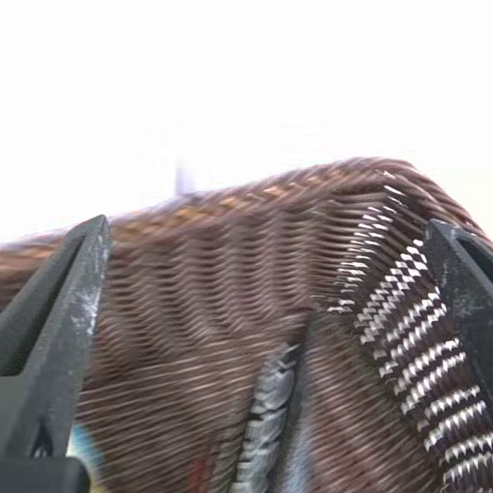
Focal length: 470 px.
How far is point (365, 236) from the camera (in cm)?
25.5
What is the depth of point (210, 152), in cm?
20.3
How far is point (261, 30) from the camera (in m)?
0.163
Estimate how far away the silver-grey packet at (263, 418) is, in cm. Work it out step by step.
Real span ≈ 2.1 cm
Edges: (248, 415), (285, 424)
Span in the image = √((285 - 248)² + (424 - 415)²) = 38 px
Distance from the camera = focal length · real span / span in the image = 470 · 2.1 / 38 = 26.0 cm
